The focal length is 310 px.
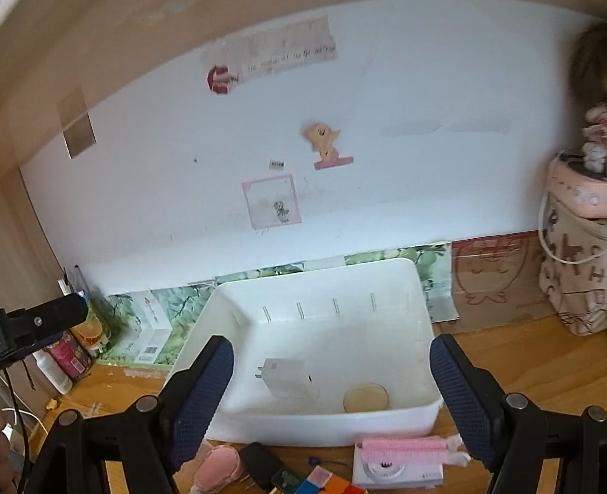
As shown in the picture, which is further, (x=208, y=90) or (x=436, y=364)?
(x=208, y=90)

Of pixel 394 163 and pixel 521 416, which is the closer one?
pixel 521 416

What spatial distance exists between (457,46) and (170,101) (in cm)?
38.0

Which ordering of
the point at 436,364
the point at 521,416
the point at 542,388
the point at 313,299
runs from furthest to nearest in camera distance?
the point at 313,299 > the point at 542,388 > the point at 436,364 > the point at 521,416

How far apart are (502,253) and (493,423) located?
43.0cm

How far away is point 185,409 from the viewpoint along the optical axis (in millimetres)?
72

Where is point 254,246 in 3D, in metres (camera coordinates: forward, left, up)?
(0.458, 0.074, 0.002)

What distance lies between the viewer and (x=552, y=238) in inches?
12.78

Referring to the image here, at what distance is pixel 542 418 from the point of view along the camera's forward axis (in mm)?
53

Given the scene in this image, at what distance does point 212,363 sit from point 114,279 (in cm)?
57.4

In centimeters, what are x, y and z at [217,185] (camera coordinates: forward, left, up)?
(41.9, 12.2, 8.7)

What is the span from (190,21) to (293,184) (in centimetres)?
27.4

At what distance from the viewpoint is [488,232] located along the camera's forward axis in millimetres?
391

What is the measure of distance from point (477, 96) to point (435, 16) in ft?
0.38

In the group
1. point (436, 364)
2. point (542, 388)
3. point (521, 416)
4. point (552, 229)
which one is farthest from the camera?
point (552, 229)

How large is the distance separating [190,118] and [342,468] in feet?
1.53

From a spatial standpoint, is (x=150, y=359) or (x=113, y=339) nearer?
(x=150, y=359)

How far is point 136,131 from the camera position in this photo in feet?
1.29

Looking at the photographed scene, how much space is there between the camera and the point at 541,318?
34.4 centimetres

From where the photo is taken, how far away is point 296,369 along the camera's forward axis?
34.7 cm

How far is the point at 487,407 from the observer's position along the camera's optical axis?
0.209 feet

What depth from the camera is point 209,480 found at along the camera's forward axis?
0.873 ft

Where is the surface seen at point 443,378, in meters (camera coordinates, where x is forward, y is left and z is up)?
(0.094, -0.049, -0.047)
